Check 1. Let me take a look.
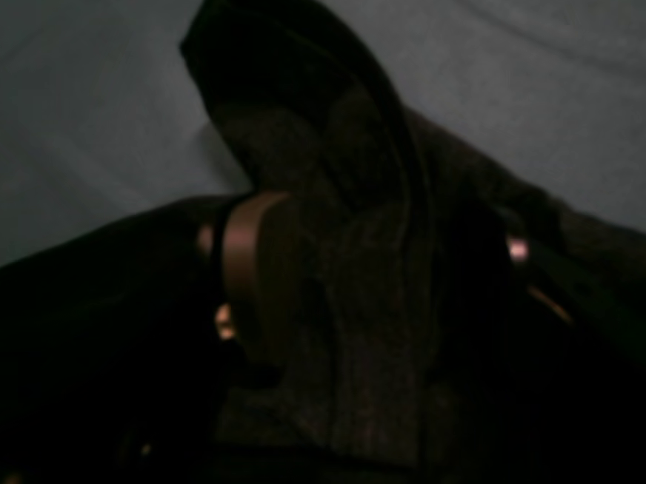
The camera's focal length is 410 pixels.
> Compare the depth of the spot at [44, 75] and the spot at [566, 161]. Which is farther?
That's the spot at [44, 75].
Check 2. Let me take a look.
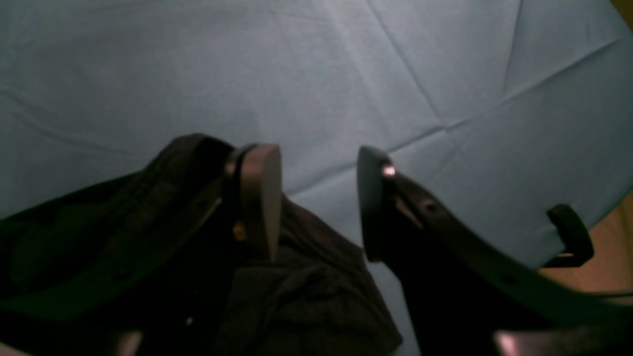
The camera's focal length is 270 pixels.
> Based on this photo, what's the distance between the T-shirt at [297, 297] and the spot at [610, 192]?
0.391 m or so.
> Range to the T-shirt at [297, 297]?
Depth: 0.213 m.
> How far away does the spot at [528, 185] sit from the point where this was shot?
It's roughly 0.302 m from the lens.
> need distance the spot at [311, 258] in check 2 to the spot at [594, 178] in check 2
Around 0.359 m.
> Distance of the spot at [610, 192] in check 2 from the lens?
Looks like 0.320 m.
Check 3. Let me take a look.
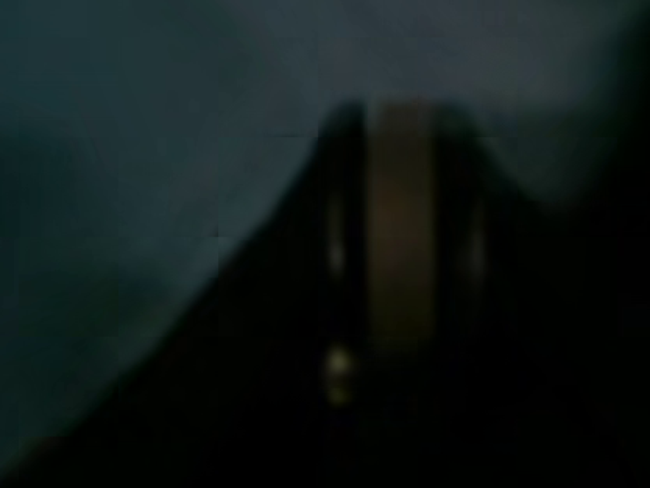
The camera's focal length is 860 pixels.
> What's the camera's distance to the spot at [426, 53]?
0.240 m, roughly.
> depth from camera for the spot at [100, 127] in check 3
The depth is 0.284 m.
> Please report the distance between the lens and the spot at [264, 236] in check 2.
The spot at [264, 236] in check 2 sits about 0.093 m away.
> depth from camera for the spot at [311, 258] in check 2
It's 0.228 m away.
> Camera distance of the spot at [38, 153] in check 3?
0.291 m from the camera.
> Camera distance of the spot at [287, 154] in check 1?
The spot at [287, 154] in check 1 sits about 0.128 m away.
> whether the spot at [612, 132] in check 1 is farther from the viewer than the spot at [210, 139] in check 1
no
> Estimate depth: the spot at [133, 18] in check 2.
Approximately 0.276 m.
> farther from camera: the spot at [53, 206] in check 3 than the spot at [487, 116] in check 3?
yes
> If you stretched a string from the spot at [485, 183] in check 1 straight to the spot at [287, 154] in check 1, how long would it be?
They're about 0.060 m apart.
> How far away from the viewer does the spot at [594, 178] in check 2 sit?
I'd say 0.322 m.
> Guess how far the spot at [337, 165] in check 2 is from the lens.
It's roughly 0.268 m from the lens.
